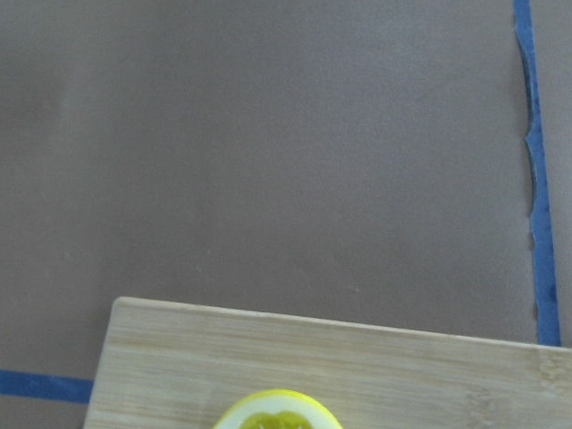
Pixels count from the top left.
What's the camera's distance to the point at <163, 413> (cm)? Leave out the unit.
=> 16.9
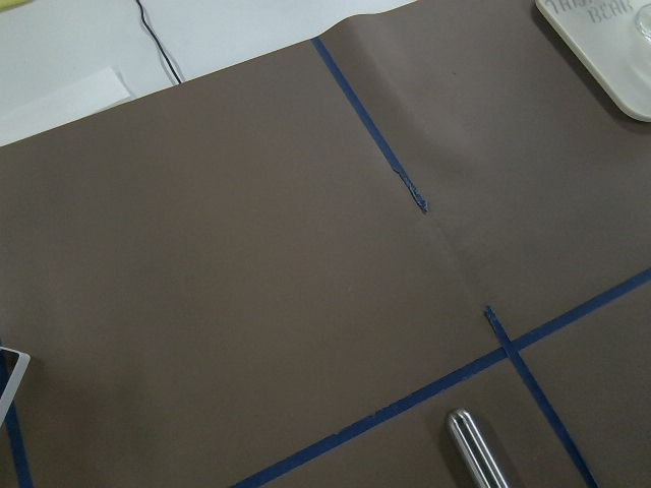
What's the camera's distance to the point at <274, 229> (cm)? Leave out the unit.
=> 45.2
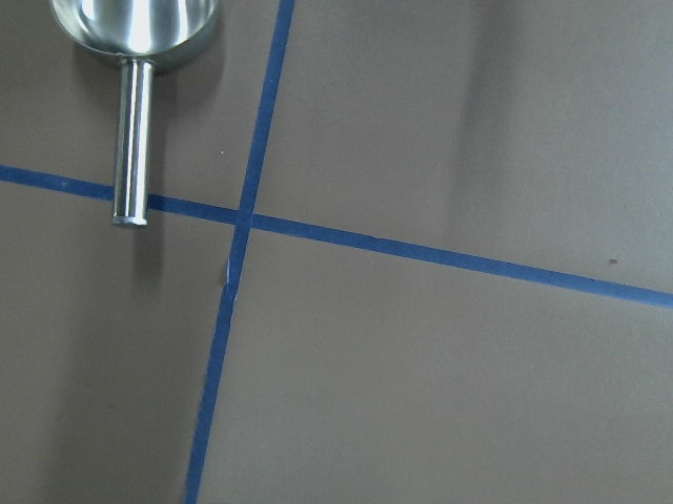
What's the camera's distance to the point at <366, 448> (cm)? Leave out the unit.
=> 32.9
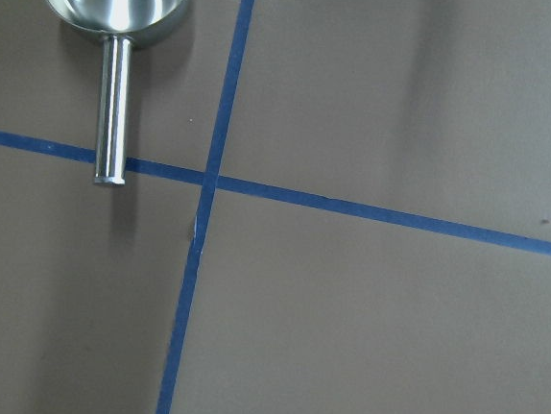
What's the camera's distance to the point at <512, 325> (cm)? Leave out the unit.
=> 33.8
